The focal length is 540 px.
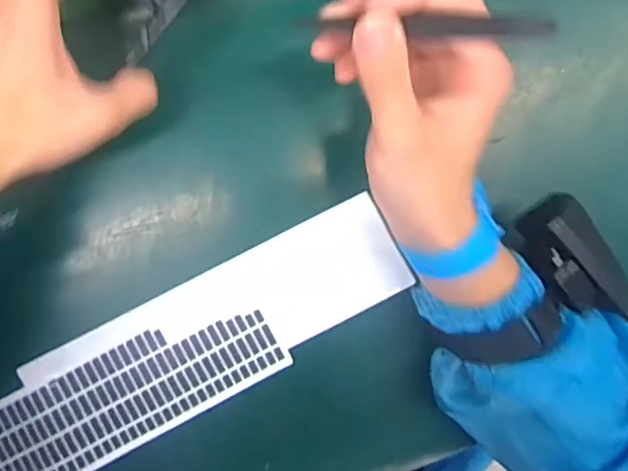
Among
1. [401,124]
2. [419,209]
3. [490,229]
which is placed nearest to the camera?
[401,124]

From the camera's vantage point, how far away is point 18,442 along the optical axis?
0.366 metres

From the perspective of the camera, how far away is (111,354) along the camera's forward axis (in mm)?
365

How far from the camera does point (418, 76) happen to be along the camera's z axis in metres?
0.275

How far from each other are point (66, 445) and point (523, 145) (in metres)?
0.371

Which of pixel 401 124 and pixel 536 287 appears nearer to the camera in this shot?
pixel 401 124

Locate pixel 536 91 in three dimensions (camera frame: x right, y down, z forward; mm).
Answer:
(151, -101, 376)

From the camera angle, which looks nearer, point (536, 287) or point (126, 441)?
point (536, 287)

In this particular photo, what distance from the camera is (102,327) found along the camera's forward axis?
1.195 feet

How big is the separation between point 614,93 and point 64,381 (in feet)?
1.388

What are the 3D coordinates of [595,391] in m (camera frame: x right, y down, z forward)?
(0.147, 0.080, 0.319)

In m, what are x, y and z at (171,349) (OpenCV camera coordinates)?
(-0.097, 0.075, 0.368)

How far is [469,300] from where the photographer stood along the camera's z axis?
312 millimetres

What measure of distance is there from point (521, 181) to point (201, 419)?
27.2 cm

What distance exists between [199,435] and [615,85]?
0.370 metres

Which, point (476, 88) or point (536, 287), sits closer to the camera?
point (476, 88)

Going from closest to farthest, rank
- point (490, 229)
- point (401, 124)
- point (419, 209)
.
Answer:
point (401, 124), point (419, 209), point (490, 229)

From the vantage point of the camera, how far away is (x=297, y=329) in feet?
1.231

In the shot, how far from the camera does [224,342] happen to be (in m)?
0.372

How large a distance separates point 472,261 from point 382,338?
10.7cm

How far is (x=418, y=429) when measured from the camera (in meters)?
0.381

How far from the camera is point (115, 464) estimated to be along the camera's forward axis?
0.375 metres

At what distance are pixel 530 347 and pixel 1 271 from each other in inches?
13.59
